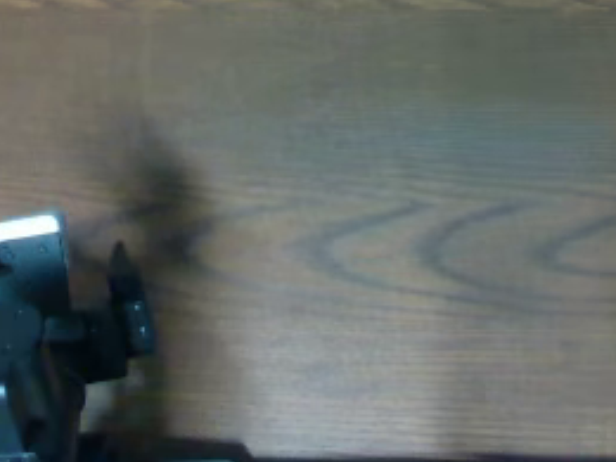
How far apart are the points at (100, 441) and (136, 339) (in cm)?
7.5
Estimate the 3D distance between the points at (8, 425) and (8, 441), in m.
0.01
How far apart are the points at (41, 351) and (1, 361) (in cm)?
2.6
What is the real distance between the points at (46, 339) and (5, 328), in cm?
2.3
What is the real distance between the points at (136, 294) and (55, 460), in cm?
13.7
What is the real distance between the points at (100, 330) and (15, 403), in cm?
13.5
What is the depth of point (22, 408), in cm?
59.1
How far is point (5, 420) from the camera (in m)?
0.57
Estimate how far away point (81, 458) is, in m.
0.69
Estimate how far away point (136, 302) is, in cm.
74.0
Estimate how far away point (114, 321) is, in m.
0.71
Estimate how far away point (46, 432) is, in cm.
62.9
